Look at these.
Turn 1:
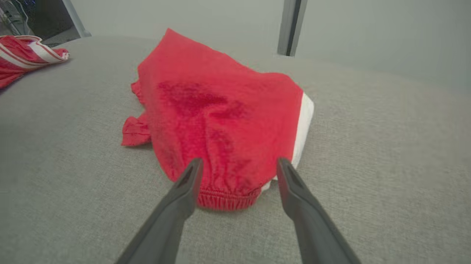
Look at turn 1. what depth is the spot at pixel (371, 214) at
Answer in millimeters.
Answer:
150
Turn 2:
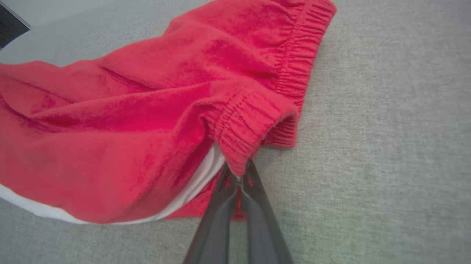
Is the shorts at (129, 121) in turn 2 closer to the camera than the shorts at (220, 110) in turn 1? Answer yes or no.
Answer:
yes
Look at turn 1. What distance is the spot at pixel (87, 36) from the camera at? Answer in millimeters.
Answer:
915
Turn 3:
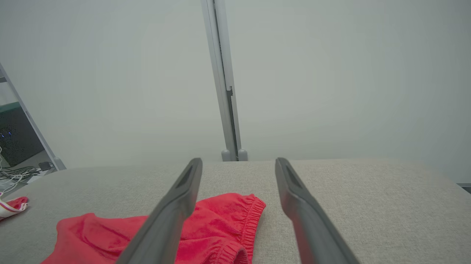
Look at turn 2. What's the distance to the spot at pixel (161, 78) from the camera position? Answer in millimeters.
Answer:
108
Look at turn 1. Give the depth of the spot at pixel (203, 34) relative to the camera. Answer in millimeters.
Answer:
718
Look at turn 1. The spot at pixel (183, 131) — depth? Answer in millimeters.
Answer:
146
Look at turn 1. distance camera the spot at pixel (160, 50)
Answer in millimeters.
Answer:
159
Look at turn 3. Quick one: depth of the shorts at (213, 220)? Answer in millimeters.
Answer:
233
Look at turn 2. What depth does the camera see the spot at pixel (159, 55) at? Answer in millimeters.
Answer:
111
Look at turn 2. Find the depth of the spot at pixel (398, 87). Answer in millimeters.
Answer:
108
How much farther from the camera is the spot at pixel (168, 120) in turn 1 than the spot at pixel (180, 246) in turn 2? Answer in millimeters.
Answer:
43
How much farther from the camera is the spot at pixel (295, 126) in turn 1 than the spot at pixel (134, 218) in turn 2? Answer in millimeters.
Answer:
59
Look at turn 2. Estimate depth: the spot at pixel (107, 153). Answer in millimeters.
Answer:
98
